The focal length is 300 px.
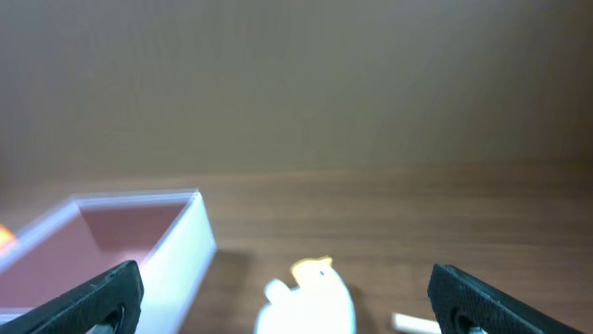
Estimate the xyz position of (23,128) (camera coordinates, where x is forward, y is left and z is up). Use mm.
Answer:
(717, 650, 90)

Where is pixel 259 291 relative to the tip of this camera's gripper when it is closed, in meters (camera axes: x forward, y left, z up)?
(0.254, 0.039, -0.111)

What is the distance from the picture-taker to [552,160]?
0.563m

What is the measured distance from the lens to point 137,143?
68.8cm

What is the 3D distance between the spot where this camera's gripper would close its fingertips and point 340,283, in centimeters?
21.8

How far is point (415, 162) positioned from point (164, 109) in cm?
53.9

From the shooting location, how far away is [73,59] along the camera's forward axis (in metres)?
0.623

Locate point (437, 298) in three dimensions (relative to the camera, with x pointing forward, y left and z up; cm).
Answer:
(9.2, -4.5, -4.1)

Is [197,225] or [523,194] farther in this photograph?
[523,194]

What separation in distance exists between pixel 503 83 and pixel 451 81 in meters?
0.088

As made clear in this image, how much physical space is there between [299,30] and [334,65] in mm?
89

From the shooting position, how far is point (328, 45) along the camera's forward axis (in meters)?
0.542

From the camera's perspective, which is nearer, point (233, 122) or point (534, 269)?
point (534, 269)

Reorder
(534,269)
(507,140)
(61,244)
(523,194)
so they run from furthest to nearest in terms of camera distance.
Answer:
(507,140) > (523,194) > (61,244) > (534,269)

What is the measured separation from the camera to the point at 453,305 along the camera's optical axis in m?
0.084

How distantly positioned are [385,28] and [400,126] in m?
0.182

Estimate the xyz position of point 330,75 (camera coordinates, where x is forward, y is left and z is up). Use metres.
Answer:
(0.564, -0.069, 0.170)

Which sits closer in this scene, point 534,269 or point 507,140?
point 534,269

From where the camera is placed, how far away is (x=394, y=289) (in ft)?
1.082

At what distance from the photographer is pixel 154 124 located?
662mm

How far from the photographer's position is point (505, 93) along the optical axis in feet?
1.748

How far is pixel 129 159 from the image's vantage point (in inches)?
27.95

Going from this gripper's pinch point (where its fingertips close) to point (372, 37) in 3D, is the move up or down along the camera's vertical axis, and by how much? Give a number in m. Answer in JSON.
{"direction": "up", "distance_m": 0.260}

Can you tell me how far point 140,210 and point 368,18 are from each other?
0.473 m

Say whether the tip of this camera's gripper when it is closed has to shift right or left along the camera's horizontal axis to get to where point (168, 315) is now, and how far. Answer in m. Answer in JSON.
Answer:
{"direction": "left", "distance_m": 0.126}

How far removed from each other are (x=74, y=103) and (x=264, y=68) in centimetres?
44.8

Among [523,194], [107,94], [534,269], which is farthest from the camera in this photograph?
[107,94]
